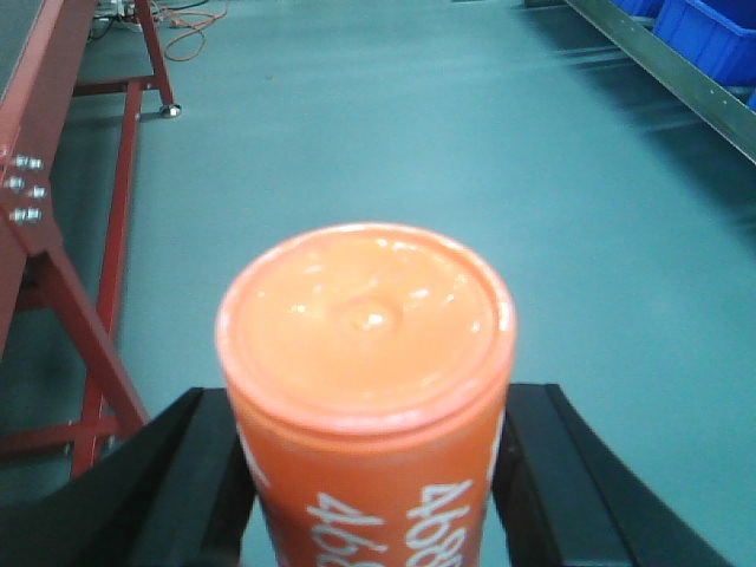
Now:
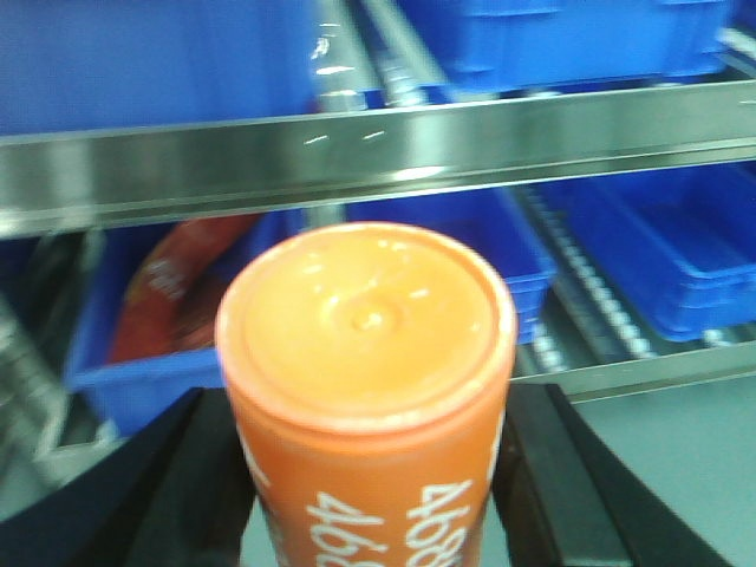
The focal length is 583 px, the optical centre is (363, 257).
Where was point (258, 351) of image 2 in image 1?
moved
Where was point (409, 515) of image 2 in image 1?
moved
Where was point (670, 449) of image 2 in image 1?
[671, 384]
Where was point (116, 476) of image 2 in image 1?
on the gripper
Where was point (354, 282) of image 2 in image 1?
moved
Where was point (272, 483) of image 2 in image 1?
on the gripper
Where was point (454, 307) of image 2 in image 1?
moved
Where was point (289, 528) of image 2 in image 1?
on the gripper
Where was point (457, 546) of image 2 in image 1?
on the gripper
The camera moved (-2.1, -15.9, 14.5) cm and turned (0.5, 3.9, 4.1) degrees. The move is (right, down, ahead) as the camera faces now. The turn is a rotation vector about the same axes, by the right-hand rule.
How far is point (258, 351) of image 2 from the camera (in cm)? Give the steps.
Match in image 1: it moved, so can't triangulate
Depth by eye ≈ 9.0 cm
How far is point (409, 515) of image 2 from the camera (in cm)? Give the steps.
Match in image 1: it moved, so can't triangulate
Depth by eye ≈ 9.1 cm
